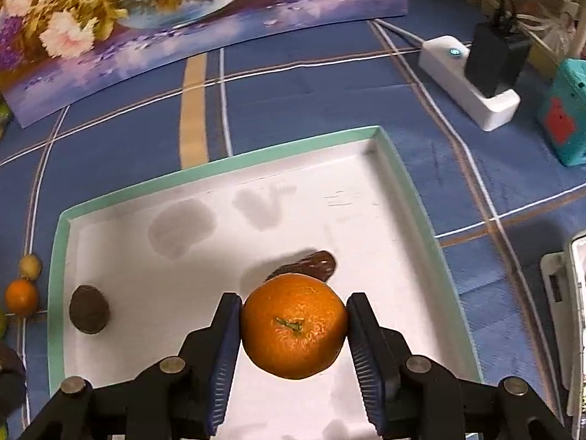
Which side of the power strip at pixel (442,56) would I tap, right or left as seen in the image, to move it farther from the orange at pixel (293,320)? Left.
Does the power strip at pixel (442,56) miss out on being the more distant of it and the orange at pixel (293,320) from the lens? No.
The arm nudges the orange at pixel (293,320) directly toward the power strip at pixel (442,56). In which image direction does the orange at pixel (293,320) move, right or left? Right.
